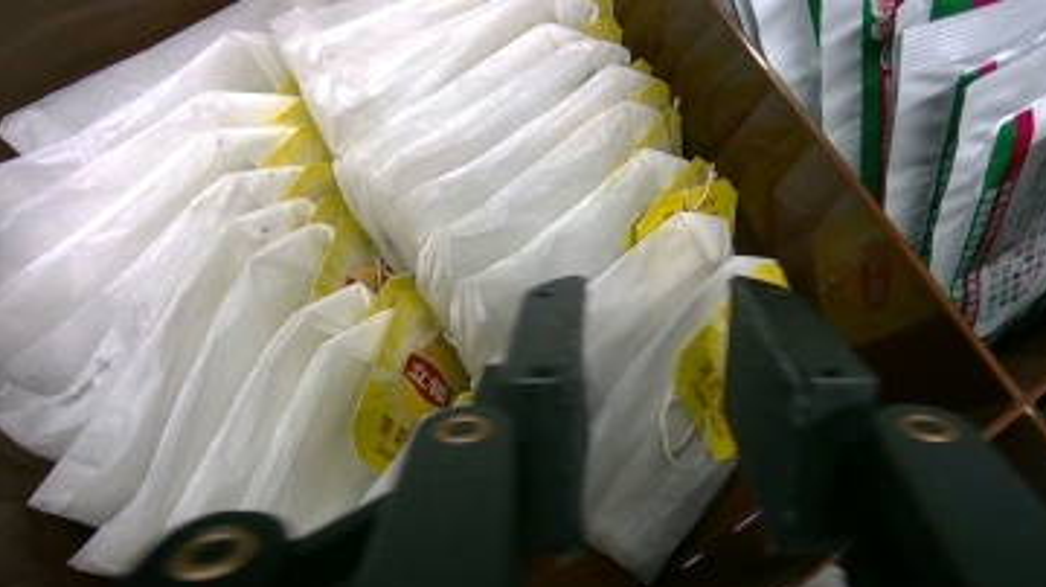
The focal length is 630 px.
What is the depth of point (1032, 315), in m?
0.118
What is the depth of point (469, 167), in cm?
10.2
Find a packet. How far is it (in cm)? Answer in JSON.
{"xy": [268, 292], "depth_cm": 9.8}
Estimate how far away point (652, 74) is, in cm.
12.4
